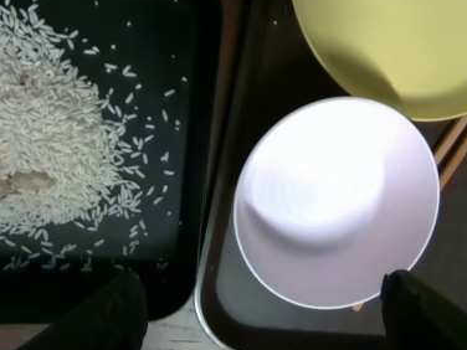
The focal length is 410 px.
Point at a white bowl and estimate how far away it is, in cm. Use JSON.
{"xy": [337, 199], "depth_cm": 26.6}
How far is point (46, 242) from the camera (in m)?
0.23
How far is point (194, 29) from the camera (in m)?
0.23
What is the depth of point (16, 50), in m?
0.21
